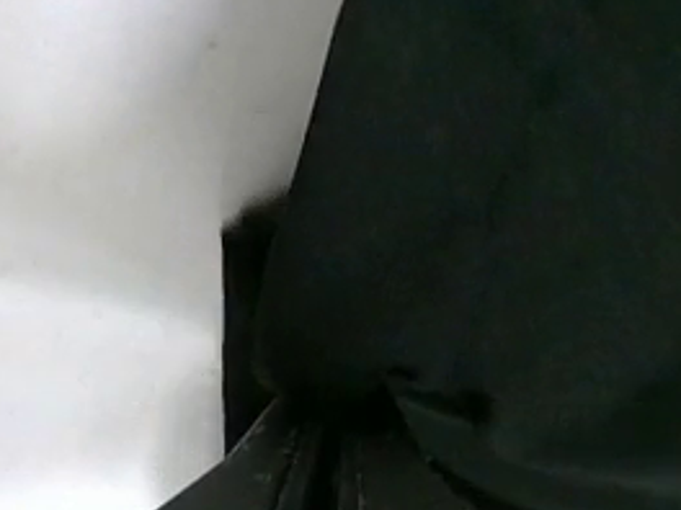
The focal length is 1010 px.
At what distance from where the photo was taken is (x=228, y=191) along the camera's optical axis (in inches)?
5.58

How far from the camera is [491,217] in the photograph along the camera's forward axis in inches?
5.06

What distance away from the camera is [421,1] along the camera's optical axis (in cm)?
11.8

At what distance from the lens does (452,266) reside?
13.0cm

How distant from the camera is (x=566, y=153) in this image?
12.7cm

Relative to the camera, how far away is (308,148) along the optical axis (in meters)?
0.124

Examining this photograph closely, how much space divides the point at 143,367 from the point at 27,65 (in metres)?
0.052

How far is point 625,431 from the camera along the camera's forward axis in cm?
14.1

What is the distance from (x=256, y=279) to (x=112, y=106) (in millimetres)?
32

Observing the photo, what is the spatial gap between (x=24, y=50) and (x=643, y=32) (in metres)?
0.077

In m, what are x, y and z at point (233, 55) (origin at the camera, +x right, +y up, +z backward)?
(-0.014, 0.025, -0.130)

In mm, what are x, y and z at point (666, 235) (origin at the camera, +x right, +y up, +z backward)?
(43, 3, -132)

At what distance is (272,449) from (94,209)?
5.0cm

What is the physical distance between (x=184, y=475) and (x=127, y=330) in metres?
0.033

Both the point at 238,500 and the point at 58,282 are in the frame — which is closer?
the point at 238,500

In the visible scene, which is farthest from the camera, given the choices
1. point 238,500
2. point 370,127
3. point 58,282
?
point 58,282

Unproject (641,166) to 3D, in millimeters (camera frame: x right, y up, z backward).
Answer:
(39, 11, -129)

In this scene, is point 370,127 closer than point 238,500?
No

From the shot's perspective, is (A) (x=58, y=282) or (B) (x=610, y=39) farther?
(A) (x=58, y=282)

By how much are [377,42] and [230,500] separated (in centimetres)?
5.5

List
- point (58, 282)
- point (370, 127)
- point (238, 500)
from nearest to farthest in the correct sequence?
point (238, 500), point (370, 127), point (58, 282)

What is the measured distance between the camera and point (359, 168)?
0.402ft

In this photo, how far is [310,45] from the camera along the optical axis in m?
0.130
